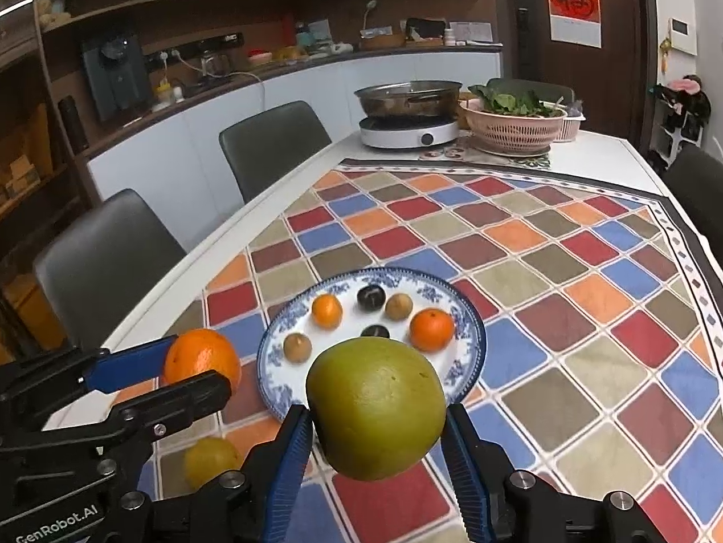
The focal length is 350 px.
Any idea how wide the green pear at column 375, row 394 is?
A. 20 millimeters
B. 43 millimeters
B.
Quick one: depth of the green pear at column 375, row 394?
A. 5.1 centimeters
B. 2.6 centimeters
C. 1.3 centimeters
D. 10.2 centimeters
D.
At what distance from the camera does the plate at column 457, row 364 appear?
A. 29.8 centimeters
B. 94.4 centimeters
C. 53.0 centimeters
A.
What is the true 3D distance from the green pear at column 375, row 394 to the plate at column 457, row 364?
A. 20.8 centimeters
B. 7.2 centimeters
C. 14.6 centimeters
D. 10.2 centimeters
A.
